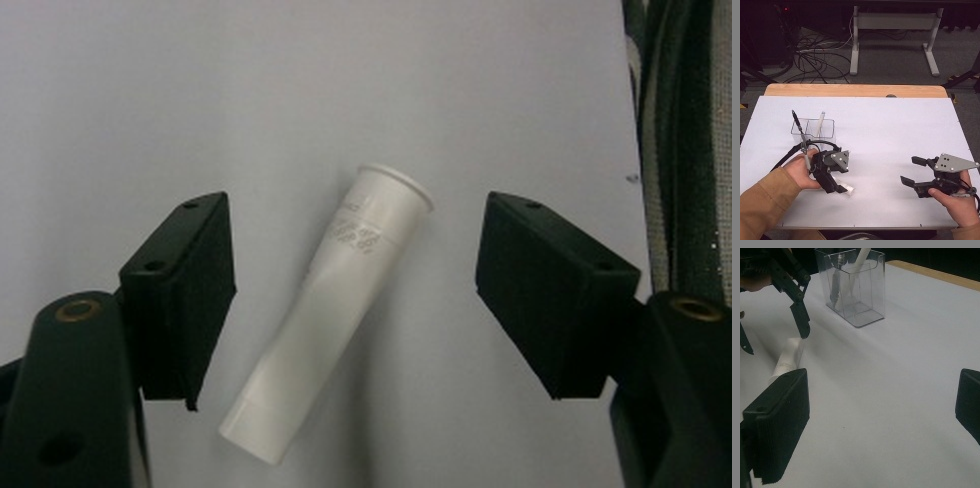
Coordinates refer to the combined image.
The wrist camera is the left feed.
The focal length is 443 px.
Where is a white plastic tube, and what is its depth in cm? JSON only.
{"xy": [332, 313], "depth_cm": 12.8}
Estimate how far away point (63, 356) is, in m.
0.06
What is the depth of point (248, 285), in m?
0.15
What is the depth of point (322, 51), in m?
0.16
